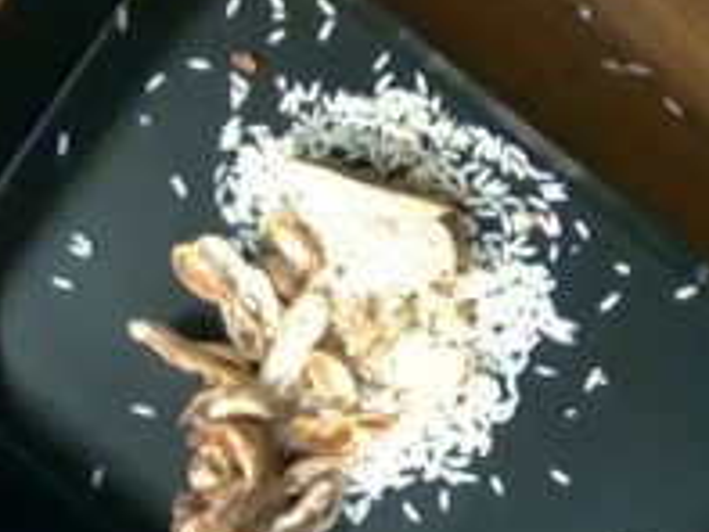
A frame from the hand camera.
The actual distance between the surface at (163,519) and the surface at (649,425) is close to 14.8 centimetres.
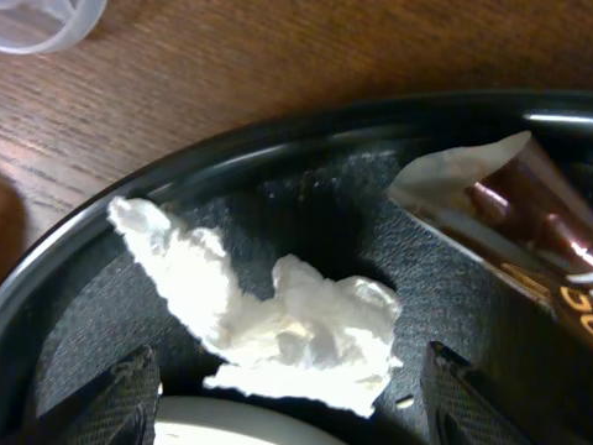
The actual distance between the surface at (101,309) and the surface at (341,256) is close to 8.3 centimetres.
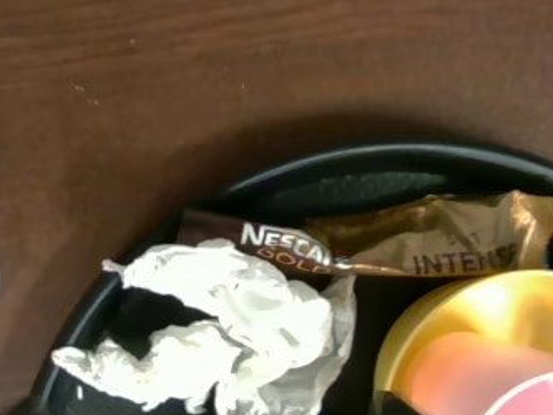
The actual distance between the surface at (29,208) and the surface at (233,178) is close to 9.9 centimetres.
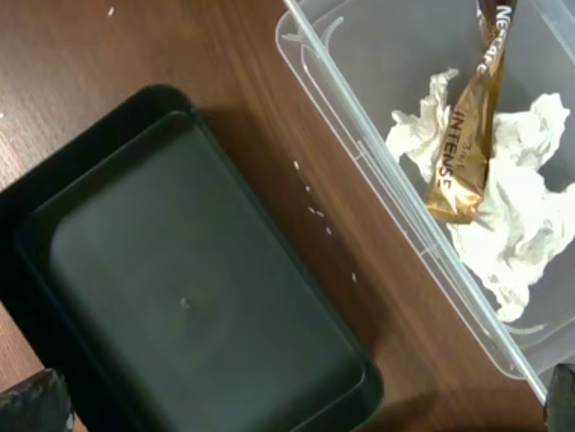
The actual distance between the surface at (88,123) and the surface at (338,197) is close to 20.0 centimetres.
